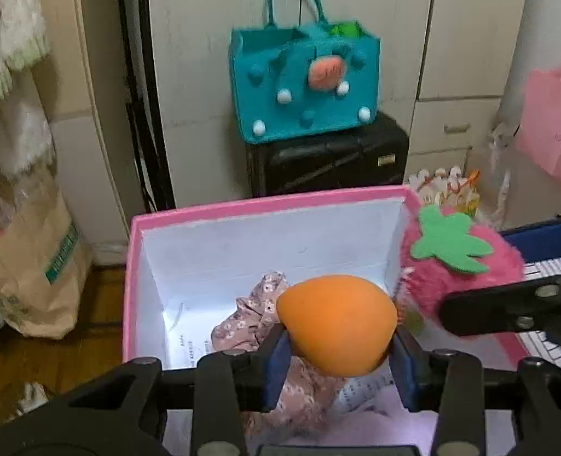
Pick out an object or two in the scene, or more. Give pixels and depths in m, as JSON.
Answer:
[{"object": "orange egg-shaped sponge", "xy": [335, 324], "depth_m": 0.140}, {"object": "pink box", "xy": [271, 209], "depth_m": 0.287}]

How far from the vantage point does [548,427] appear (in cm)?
5.4

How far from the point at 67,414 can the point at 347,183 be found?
86.1 cm

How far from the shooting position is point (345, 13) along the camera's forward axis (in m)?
0.866

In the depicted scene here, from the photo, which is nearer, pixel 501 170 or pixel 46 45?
pixel 46 45

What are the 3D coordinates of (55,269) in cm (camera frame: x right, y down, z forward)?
(-54.2, 9.3, 86.9)

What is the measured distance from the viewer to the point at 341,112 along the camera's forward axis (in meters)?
0.826

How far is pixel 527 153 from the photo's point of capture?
3.198ft

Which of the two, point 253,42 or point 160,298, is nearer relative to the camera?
point 160,298

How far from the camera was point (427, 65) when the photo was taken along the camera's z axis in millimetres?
1012

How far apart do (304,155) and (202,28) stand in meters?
0.364

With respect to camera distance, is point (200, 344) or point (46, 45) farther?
point (46, 45)

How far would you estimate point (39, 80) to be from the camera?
0.864 metres

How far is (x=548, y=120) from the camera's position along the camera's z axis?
88.5 cm

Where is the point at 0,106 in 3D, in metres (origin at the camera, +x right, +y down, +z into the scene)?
(-0.666, -0.282, 0.761)

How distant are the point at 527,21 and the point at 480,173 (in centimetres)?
53.2

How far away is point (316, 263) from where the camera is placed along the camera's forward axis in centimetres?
32.9

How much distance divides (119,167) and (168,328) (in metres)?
0.930
